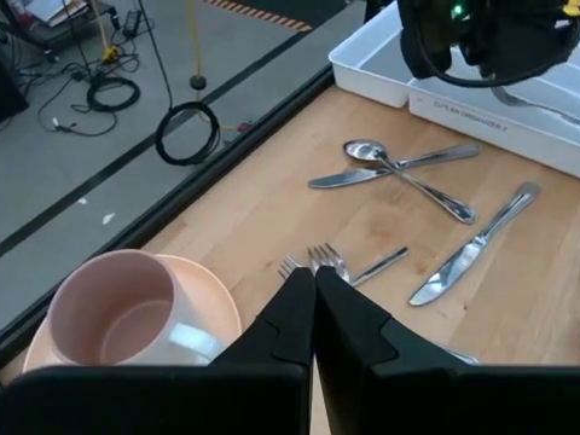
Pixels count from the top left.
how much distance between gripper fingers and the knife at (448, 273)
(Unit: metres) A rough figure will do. around 0.30m
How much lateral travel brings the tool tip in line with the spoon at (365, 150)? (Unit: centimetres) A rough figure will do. right 10cm
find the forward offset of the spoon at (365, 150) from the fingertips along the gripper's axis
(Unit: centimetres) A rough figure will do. around 39cm
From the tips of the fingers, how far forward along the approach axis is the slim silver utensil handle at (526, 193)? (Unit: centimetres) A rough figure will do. around 31cm
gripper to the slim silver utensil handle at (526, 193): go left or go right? right
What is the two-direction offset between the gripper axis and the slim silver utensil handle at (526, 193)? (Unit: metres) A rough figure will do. right 0.26m, down 0.06m
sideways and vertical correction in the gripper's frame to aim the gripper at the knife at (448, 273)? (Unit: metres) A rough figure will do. right 0.15m, down 0.12m
